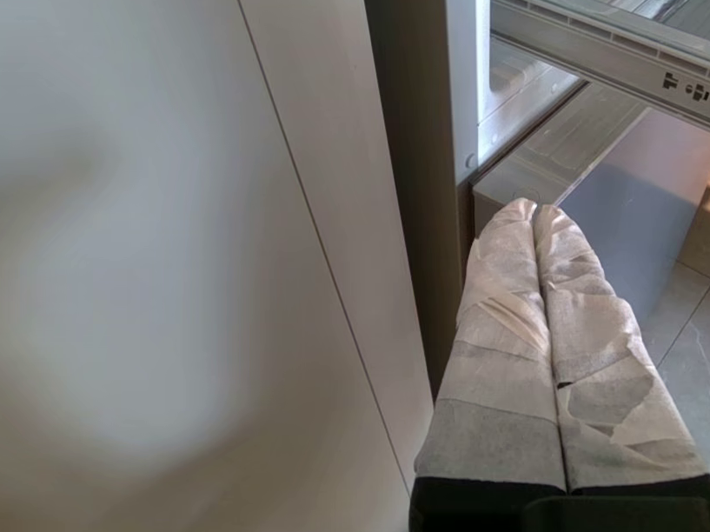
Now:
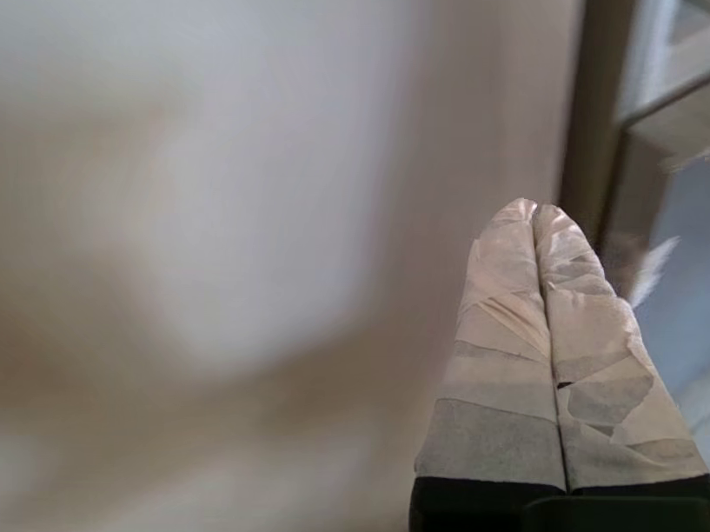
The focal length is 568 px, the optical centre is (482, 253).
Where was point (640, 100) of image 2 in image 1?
[477, 156]
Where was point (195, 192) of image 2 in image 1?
out of view
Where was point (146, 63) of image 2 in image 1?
out of view
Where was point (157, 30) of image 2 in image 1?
out of view
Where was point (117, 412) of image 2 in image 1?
out of view
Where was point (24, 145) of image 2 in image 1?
out of view
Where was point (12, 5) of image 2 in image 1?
out of view
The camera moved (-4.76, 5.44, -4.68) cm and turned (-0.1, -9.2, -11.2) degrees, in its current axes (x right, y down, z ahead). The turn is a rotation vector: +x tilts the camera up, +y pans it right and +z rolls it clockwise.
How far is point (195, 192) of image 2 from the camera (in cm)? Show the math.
In image 1: out of view, so can't triangulate
Estimated depth ≈ 23.8 cm
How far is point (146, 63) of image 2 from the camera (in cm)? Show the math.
In image 1: out of view, so can't triangulate
Estimated depth ≈ 19.7 cm
